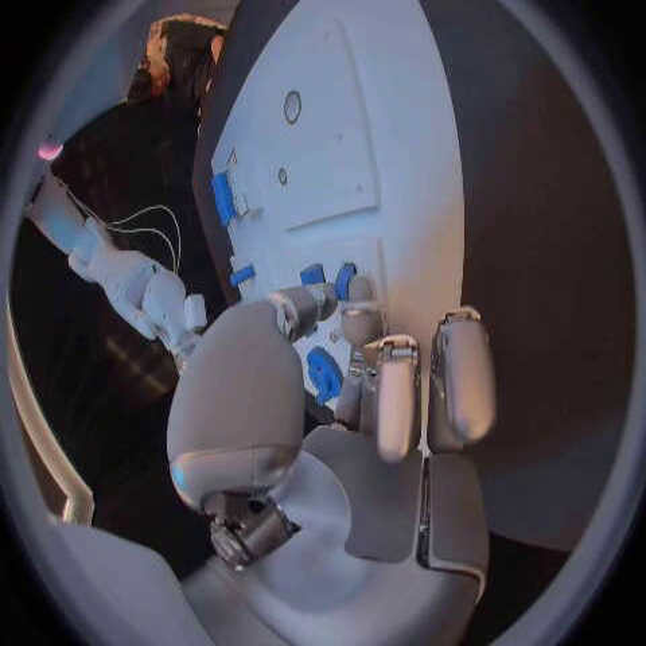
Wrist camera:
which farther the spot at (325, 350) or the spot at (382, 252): the spot at (325, 350)
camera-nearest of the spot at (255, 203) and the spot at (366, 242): the spot at (366, 242)
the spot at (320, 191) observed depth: 124 mm
